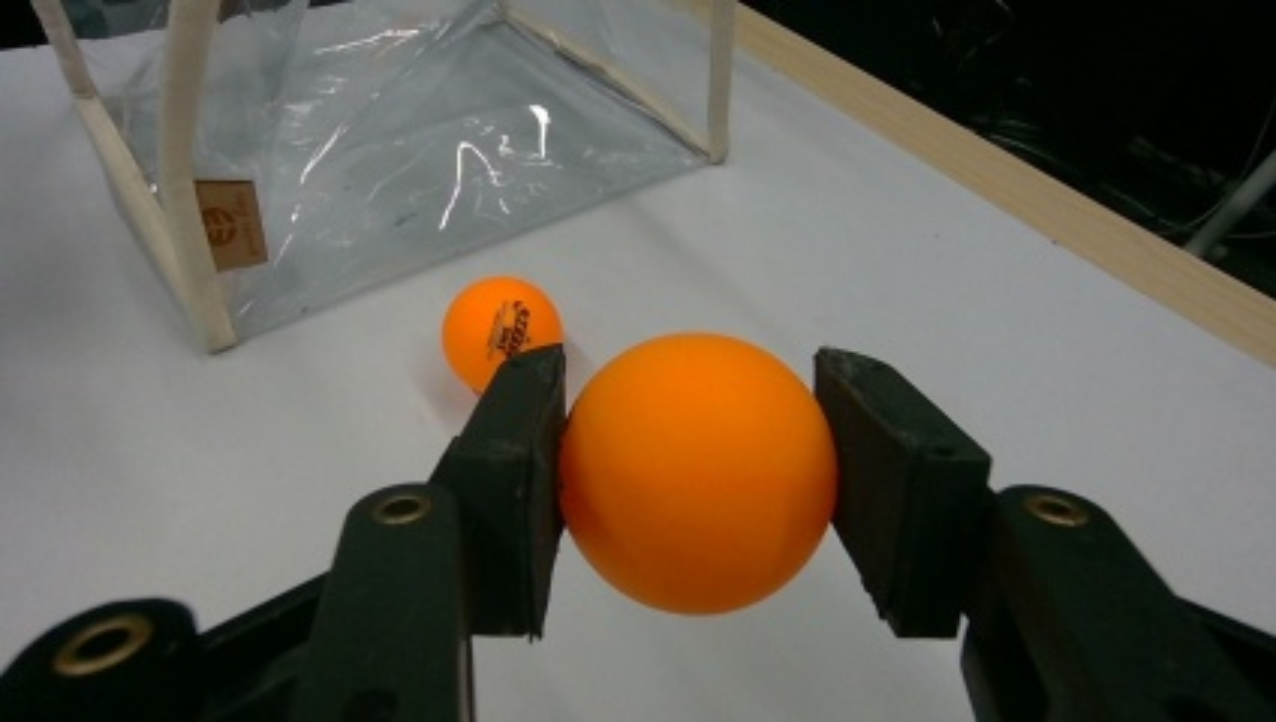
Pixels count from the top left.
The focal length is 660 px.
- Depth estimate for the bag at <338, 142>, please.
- 32.3 cm.
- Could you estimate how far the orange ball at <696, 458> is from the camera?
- Maybe 7.6 cm.
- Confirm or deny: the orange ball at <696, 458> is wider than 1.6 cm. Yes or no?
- yes
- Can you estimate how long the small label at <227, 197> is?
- close to 2.9 cm
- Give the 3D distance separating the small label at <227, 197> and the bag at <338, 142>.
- They're about 11.9 cm apart.
